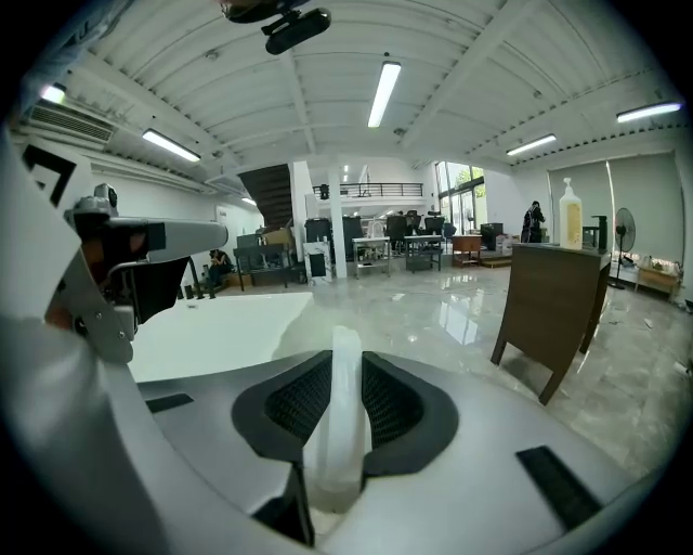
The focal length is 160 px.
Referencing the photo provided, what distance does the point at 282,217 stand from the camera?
4666 millimetres

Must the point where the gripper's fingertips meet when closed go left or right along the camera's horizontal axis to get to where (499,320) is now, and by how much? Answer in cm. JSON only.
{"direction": "right", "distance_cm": 147.9}

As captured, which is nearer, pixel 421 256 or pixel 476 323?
pixel 476 323

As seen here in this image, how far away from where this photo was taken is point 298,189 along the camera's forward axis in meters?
3.651

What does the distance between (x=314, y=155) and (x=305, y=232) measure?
1.738 m

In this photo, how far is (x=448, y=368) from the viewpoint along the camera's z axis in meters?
0.876

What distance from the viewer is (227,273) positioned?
342.4 centimetres

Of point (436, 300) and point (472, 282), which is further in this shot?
point (472, 282)

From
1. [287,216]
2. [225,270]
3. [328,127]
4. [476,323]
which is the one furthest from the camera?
[287,216]

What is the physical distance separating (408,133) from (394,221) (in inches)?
76.30

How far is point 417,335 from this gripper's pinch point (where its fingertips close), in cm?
140.2

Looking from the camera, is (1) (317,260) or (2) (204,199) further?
(2) (204,199)

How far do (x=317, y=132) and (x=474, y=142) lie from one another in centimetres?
341.2

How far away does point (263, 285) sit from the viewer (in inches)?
129.95

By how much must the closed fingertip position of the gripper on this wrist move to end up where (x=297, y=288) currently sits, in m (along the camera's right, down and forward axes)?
(-0.951, 0.249, 2.785)

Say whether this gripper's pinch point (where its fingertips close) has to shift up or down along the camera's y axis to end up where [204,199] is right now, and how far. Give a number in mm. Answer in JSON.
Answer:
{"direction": "up", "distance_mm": 2112}

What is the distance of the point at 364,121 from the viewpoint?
225.1cm

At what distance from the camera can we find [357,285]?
2.847 metres

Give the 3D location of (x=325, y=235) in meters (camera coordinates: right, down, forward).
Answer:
(-0.542, -0.800, 3.535)

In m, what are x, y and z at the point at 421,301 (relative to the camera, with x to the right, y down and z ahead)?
(0.899, 0.372, 1.951)

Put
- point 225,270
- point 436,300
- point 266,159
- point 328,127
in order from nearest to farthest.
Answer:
1. point 436,300
2. point 328,127
3. point 266,159
4. point 225,270

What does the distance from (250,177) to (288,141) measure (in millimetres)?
1495

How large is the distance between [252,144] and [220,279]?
9.658 ft

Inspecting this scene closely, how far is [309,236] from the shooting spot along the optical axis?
3.537 m

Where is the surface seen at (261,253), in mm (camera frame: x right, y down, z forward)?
(-1706, -368, 2935)

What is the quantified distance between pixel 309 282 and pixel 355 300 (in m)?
1.200

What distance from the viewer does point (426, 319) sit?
1.525 m
